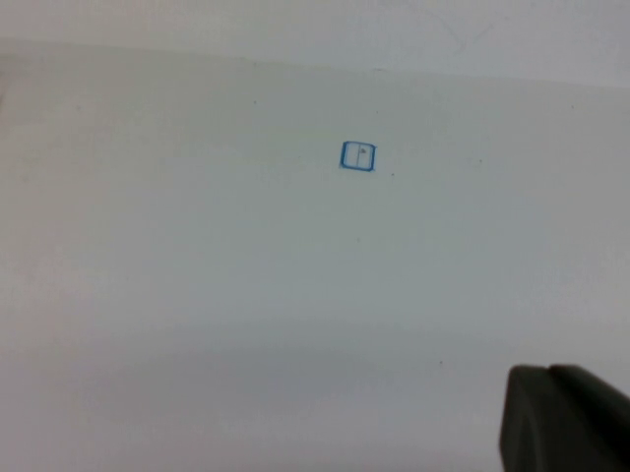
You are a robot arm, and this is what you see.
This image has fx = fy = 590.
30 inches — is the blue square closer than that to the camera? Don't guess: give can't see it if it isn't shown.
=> yep
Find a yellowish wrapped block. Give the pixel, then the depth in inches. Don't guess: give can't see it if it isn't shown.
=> can't see it
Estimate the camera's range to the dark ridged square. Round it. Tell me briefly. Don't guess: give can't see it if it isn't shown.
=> can't see it
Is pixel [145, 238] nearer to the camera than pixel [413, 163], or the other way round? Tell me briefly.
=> That would be pixel [145, 238].
